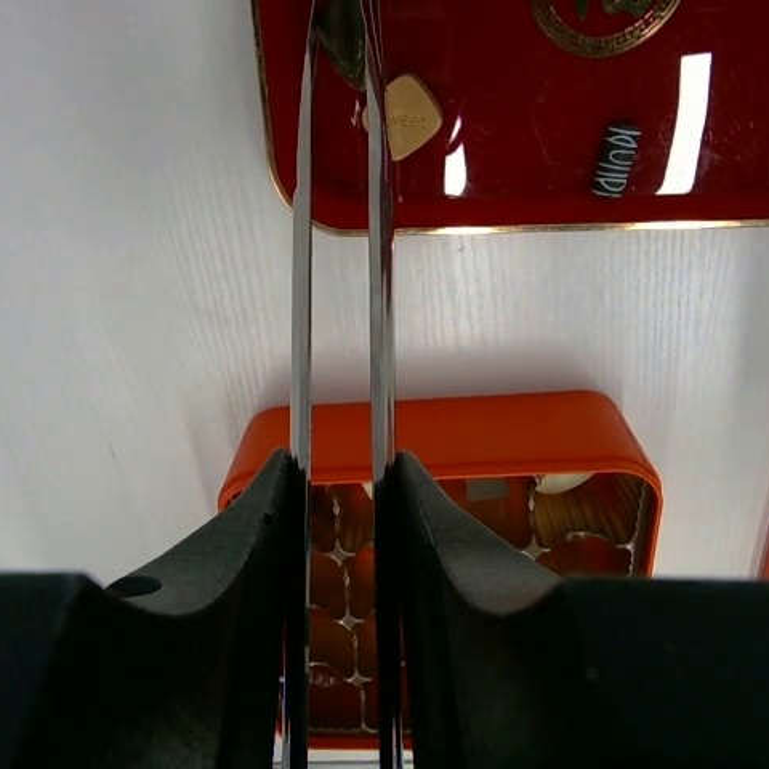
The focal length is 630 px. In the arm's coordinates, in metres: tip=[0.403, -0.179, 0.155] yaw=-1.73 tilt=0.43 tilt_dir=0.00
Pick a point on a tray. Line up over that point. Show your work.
Tray: pixel (740, 161)
Where the gripper would land: (368, 290)
Offset right in the picture: about 0.141 m
Offset up in the picture: about 0.057 m
Picture right, in the arm's axes = (cos(yaw), sin(yaw)) = (cos(-1.73), sin(-1.73)) = (-0.159, -0.987)
Picture up, in the arm's axes = (-sin(yaw), cos(yaw)) = (0.987, -0.159)
Move = offset right * picture right + offset up * picture up = 0.141 * (-0.159, -0.987) + 0.057 * (0.987, -0.159) = (0.034, -0.148) m
New position = tip + move = (0.403, -0.179) + (0.034, -0.148) = (0.437, -0.327) m
Distance to move = sqrt(0.034^2 + (-0.148)^2) = 0.152 m
Already lined up (within 0.02 m)? 0.152 >= 0.02, so no
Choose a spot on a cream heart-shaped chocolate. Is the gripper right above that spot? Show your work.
Cream heart-shaped chocolate: pixel (409, 112)
Where the gripper would land: (368, 290)
Offset right in the picture: about 0.015 m
Offset up in the picture: about 0.072 m
Picture right, in the arm's axes = (cos(yaw), sin(yaw)) = (cos(-1.73), sin(-1.73)) = (-0.159, -0.987)
Picture up, in the arm's axes = (-sin(yaw), cos(yaw)) = (0.987, -0.159)
Move = offset right * picture right + offset up * picture up = 0.015 * (-0.159, -0.987) + 0.072 * (0.987, -0.159) = (0.069, -0.026) m
New position = tip + move = (0.403, -0.179) + (0.069, -0.026) = (0.472, -0.205) m
Distance to move = sqrt(0.069^2 + (-0.026)^2) = 0.074 m
Lined up (within 0.02 m)? 0.074 >= 0.02, so no
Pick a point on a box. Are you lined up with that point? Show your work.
Box: pixel (436, 433)
Where the gripper would land: (368, 290)
Offset right in the picture: about 0.032 m
Offset up in the picture: about -0.054 m
Picture right, in the arm's axes = (cos(yaw), sin(yaw)) = (cos(-1.73), sin(-1.73)) = (-0.159, -0.987)
Picture up, in the arm's axes = (-sin(yaw), cos(yaw)) = (0.987, -0.159)
Move = offset right * picture right + offset up * picture up = 0.032 * (-0.159, -0.987) + (-0.054) * (0.987, -0.159) = (-0.058, -0.023) m
New position = tip + move = (0.403, -0.179) + (-0.058, -0.023) = (0.345, -0.202) m
Distance to move = sqrt((-0.058)^2 + (-0.023)^2) = 0.062 m
Lined up (within 0.02 m)? 0.062 >= 0.02, so no
